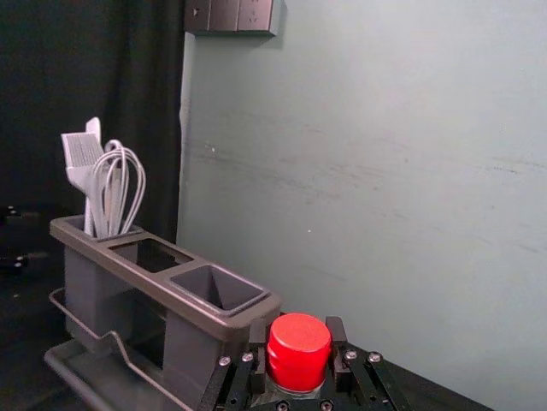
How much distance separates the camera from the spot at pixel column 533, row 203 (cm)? Approximately 58.2 centimeters
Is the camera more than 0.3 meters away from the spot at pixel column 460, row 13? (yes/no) Yes
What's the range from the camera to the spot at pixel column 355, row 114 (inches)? Approximately 28.2 inches
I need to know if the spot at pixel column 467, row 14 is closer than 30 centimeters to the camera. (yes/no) No
